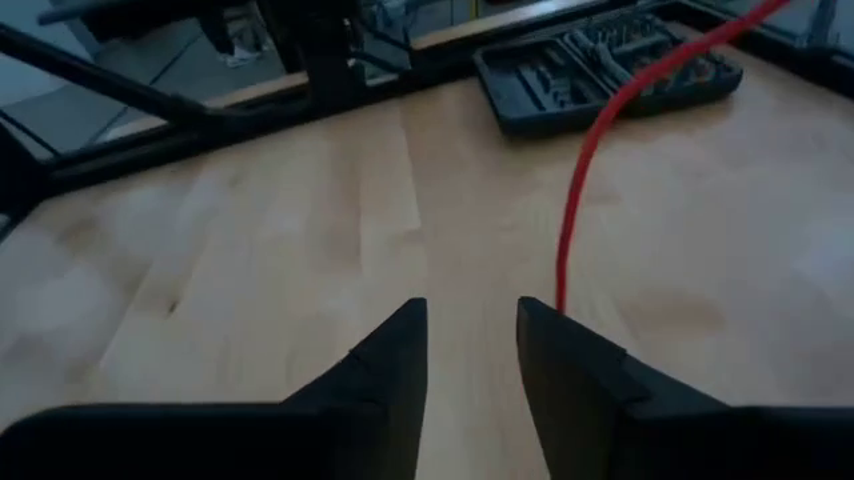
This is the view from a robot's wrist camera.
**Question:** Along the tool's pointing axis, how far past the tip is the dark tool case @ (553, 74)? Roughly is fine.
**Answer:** I'd say 33 centimeters.

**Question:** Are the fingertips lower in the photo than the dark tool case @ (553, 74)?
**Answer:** Yes.

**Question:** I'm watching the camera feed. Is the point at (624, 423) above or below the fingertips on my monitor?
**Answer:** The point at (624, 423) appears below the fingertips in the image.

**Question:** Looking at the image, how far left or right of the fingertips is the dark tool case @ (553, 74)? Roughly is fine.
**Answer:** From here, 10 centimeters to the right.

